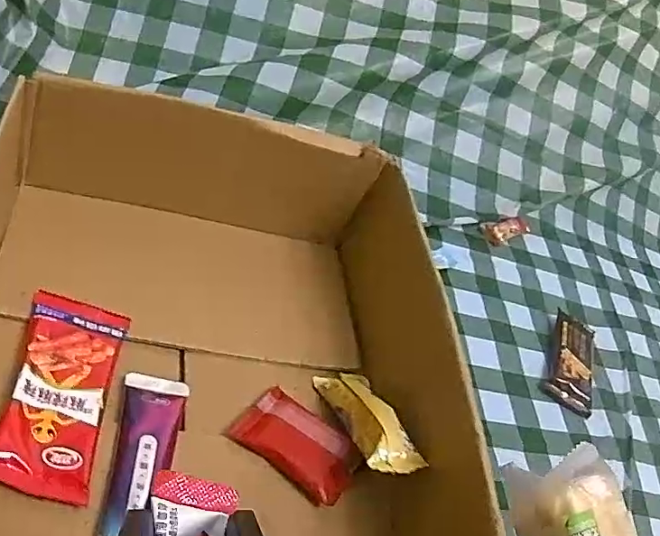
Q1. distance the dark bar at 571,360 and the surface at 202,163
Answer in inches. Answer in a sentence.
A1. Measured point to point, the dark bar at 571,360 and the surface at 202,163 are 15.2 inches apart.

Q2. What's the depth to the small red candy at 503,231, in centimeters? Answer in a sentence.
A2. Seen from the camera, the small red candy at 503,231 lies at a depth of 72.2 centimeters.

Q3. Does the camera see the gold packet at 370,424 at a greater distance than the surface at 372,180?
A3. no

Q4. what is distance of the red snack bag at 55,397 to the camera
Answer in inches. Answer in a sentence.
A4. The red snack bag at 55,397 has a depth from the camera of 14.1 inches.

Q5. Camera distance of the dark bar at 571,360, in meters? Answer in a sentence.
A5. The dark bar at 571,360 sits 0.618 meters from the camera.

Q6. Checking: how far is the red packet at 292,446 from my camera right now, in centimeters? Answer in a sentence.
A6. The red packet at 292,446 has a depth from the camera of 40.1 centimeters.

